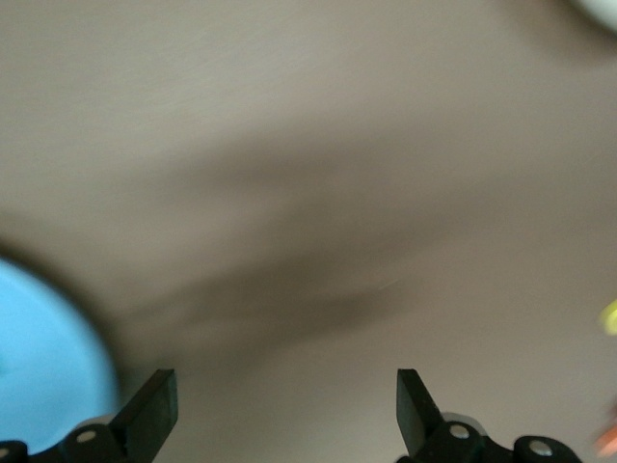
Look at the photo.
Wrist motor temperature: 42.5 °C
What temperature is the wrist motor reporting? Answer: 42.5 °C
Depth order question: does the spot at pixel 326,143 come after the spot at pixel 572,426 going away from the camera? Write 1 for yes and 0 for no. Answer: 0
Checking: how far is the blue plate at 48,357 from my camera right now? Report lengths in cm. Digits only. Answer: 23.4
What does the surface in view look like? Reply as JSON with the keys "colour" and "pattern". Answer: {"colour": "greyish beige", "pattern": "plain"}
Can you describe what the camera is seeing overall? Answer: Two black gripper fingers reach in from the bottom over a plain surface with soft shadows on it. A round blue object is partly visible at the lower left, and bits of white, yellow and orange-red objects show along the right side.
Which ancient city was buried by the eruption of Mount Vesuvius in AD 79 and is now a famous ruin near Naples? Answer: Pompeii
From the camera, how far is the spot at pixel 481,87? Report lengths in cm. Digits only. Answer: 23.3
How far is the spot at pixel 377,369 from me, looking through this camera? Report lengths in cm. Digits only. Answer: 28.2
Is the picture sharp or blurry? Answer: Most of the picture is soft and blurry, while the gripper fingers look sharper.
